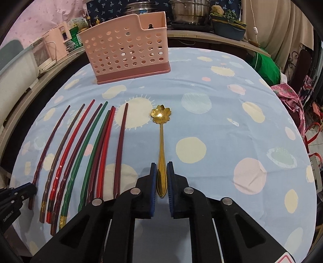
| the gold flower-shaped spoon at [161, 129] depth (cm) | 16.2 |
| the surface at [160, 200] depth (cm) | 11.2 |
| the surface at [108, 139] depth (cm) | 16.1 |
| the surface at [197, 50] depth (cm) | 36.0 |
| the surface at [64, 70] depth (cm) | 44.4 |
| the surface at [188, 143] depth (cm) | 14.7 |
